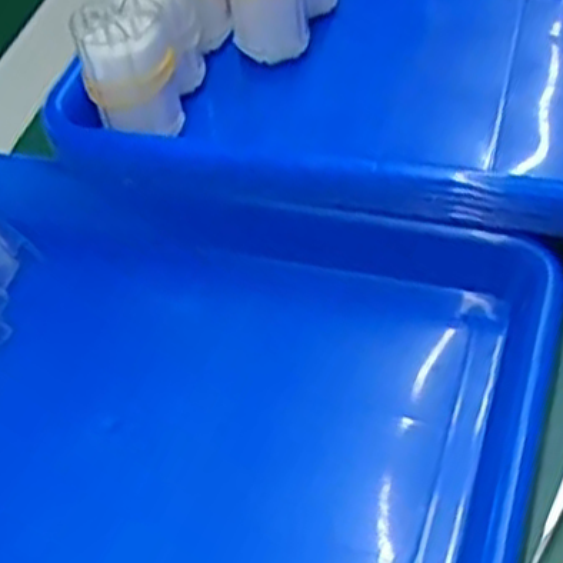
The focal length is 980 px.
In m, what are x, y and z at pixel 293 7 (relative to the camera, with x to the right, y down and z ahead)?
(0.007, -0.140, 0.514)

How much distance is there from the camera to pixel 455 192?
0.426m

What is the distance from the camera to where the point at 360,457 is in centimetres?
38.9

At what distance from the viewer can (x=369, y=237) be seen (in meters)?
0.442

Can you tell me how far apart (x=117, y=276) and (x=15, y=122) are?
177mm

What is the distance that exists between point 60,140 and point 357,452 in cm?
20.5

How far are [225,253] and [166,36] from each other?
0.106m

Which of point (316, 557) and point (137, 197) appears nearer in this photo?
point (316, 557)

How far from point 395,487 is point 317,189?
14.3 cm

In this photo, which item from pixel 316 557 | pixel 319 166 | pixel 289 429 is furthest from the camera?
pixel 319 166

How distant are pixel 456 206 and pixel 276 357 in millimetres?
103

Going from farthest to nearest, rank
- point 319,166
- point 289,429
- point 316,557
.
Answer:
point 319,166
point 289,429
point 316,557

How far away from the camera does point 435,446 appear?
0.380 meters

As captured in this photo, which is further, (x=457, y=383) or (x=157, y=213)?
(x=157, y=213)

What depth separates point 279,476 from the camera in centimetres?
39.4

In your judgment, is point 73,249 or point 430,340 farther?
point 73,249

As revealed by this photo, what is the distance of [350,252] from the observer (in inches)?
17.55

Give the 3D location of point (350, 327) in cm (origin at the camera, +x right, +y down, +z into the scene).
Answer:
(3.1, 2.1, 43.2)

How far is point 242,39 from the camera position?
53.2cm

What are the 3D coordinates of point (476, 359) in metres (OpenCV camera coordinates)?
(0.082, 0.032, 0.402)

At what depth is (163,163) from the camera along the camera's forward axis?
461 millimetres

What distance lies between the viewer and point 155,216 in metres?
0.464

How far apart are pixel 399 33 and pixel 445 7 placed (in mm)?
35
